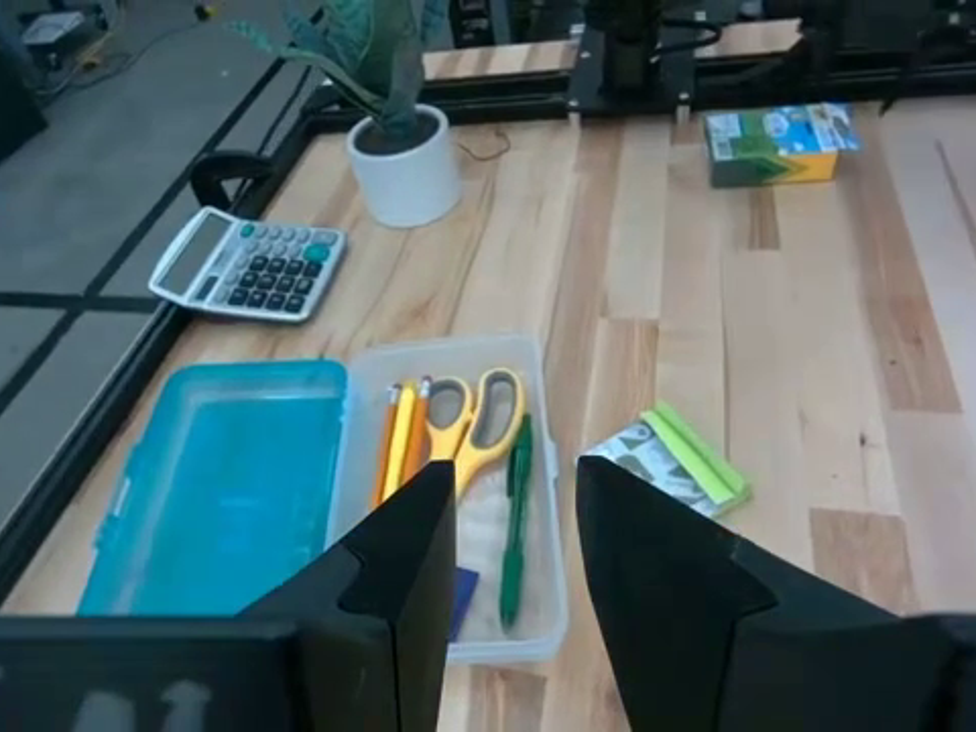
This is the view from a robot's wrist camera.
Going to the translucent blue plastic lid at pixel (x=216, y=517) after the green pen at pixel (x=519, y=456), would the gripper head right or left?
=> left
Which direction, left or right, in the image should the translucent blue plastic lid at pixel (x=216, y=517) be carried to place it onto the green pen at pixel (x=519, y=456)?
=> right
